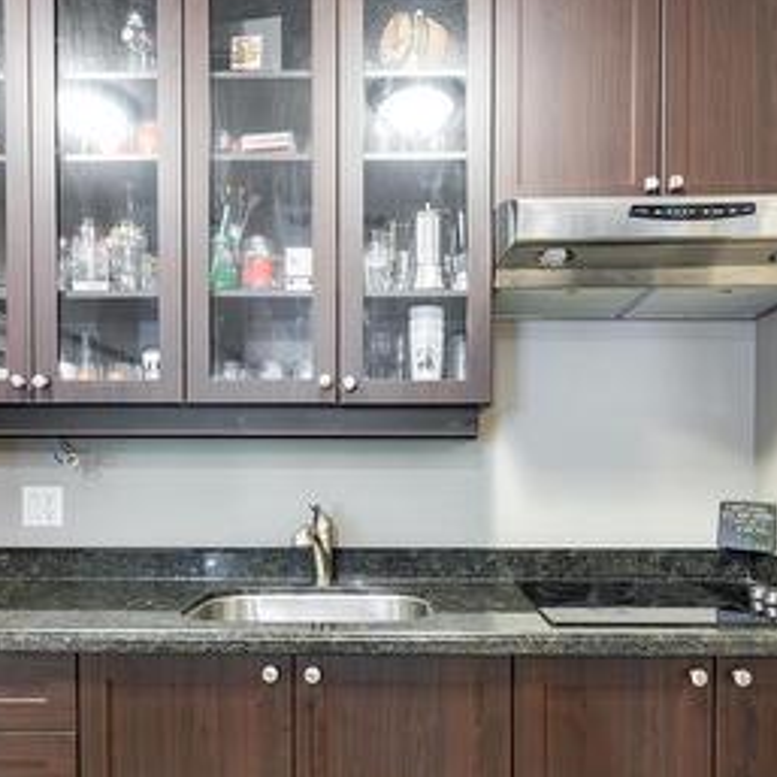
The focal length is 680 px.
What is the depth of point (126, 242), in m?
1.57
